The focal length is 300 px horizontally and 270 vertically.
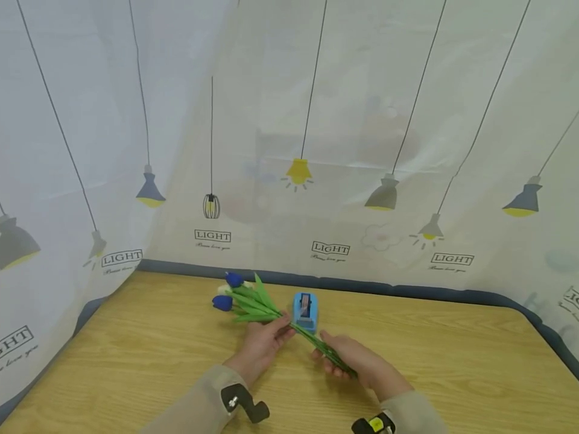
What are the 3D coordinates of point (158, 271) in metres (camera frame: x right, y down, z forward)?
(-0.360, 0.165, 0.800)

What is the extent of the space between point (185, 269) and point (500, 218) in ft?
2.46

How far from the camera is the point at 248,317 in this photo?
2.018ft

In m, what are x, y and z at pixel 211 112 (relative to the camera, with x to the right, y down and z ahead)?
(-0.154, -0.231, 0.588)

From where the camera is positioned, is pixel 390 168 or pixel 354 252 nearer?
pixel 390 168

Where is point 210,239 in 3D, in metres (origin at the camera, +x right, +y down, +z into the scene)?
(-0.198, 0.064, 0.745)

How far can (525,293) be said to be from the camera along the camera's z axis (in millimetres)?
758

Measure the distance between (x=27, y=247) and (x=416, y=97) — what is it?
28.50 inches

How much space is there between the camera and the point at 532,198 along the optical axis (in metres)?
0.67

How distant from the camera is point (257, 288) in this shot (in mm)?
640

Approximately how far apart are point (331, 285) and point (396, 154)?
40.0cm

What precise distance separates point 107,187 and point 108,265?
0.22 m

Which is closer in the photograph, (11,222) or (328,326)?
(11,222)

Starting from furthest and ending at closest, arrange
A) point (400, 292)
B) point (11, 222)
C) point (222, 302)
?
point (400, 292) → point (222, 302) → point (11, 222)

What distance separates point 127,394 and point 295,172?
558mm

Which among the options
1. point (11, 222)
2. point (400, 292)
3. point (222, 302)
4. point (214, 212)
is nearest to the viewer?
point (11, 222)

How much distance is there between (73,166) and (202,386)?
458 millimetres

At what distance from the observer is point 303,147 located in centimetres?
61.9

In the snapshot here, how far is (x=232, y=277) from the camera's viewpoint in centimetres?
65.0

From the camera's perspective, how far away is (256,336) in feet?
1.84

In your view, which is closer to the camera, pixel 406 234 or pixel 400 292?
pixel 406 234

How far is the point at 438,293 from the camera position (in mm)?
802

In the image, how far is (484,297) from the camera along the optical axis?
791 mm
